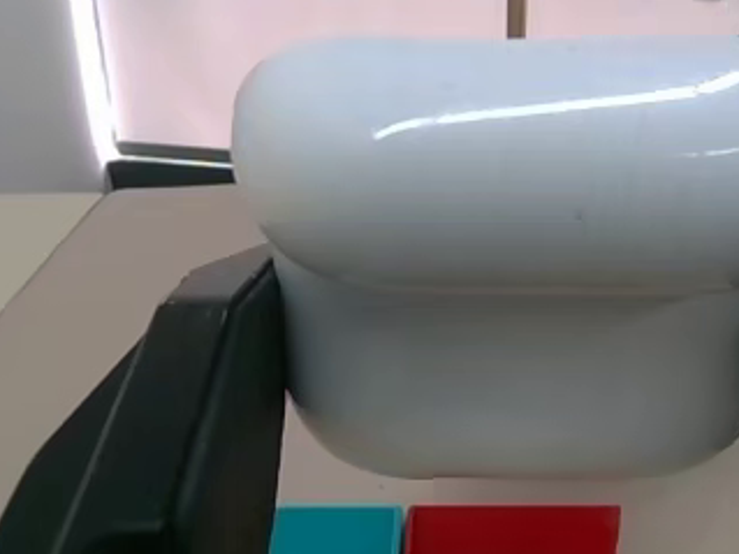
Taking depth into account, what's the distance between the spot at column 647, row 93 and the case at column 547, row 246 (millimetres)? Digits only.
15
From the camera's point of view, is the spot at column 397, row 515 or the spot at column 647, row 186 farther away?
spot at column 397, row 515
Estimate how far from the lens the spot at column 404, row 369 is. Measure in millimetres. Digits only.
91
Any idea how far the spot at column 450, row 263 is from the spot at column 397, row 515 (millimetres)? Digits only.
256
